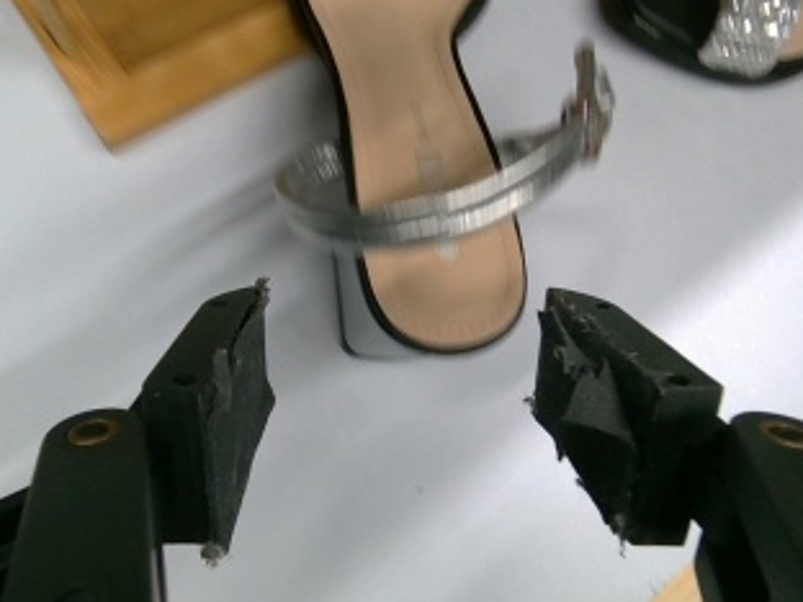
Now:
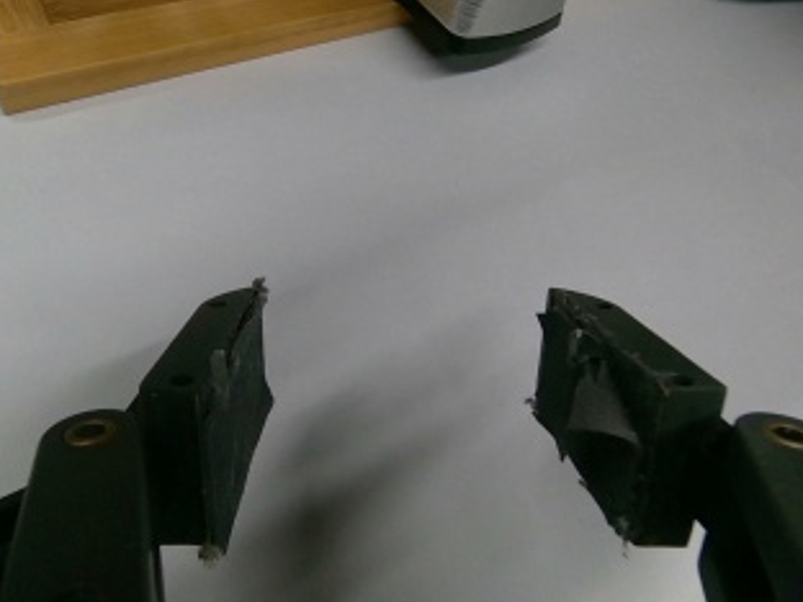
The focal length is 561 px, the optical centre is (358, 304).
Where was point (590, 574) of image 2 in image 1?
[531, 426]
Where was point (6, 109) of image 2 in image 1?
[113, 153]
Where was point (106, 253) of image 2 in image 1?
[211, 258]
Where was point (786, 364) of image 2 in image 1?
[667, 279]
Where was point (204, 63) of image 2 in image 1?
[243, 86]
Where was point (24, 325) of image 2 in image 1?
[173, 316]
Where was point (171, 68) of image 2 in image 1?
[220, 96]
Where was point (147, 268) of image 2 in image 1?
[240, 265]
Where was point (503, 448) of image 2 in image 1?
[479, 359]
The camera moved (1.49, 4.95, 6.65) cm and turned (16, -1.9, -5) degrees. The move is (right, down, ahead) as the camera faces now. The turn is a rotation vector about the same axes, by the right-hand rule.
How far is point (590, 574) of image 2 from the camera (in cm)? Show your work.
Same point in image 1: (531, 426)
Lens distortion: small
With the camera's turn undone = (531, 426) rotated by (-16, 1.9, 5) degrees = (553, 626)
Shift in y = 626 − 574 = 52 px
Pixels from centre = 626 − 304 = 322 px
Depth = (focal length × move down − pixels from centre × move ahead) ÷ shift = (561 × 4.95 − 322 × 6.65) ÷ 52 = (2776.95 − 2141.3) ÷ 52 = 635.65 ÷ 52 = 12.2 cm
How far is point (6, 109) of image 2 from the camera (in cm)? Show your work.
Same point in image 1: (113, 153)
Lens distortion: small
With the camera's turn undone = (113, 153) rotated by (-16, 1.9, 5) degrees = (150, 295)
Shift in y = 295 − 109 = 186 px
Pixels from centre = 295 − 304 = -9 px
Depth = (focal length × move down − pixels from centre × move ahead) ÷ shift = (561 × 4.95 − (-9) × 6.65) ÷ 186 = (2776.95 − (-59.85)) ÷ 186 = 2836.8 ÷ 186 = 15.3 cm
